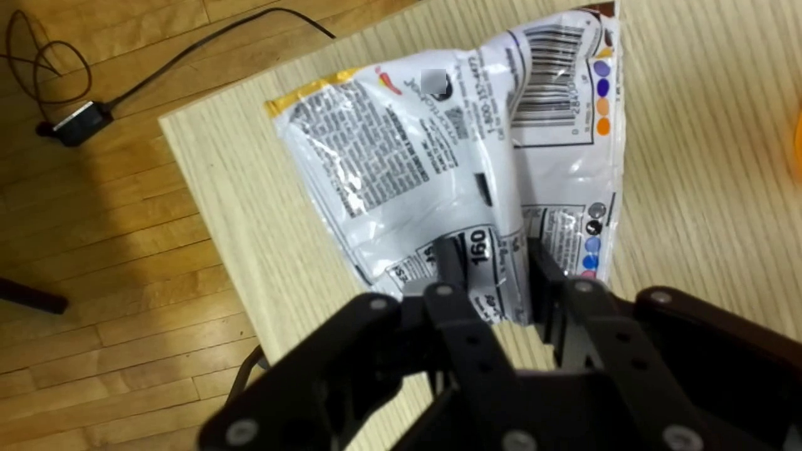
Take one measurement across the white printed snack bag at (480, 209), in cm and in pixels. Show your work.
Actual size: about 9.0 cm
Edge pixels: (440, 49), (509, 321)
Apparent size = sqrt((509 - 440)^2 + (321 - 49)^2) = 281 px
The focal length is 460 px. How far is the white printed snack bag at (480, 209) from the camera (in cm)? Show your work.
Depth = focal length * actual size / apparent size = 460 * 9.0 / 281 = 14.7 cm
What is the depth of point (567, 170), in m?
0.149
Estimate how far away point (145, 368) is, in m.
1.051
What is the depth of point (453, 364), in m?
0.089
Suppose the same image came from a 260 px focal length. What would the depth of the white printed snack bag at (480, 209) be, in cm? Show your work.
Depth = focal length * actual size / apparent size = 260 * 9.0 / 281 = 8.3 cm
